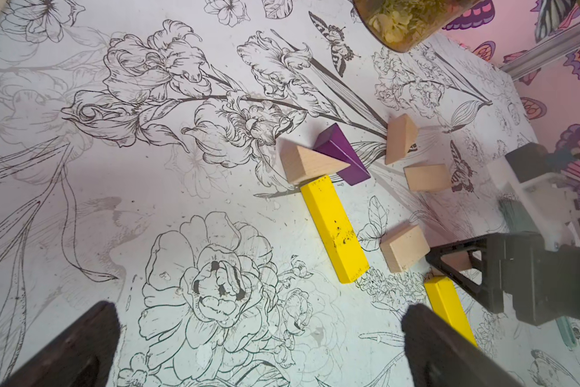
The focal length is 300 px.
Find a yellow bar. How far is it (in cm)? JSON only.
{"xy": [321, 198], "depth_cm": 27.9}
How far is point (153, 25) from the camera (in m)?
0.275
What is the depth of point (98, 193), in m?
0.203
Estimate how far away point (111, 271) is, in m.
0.190
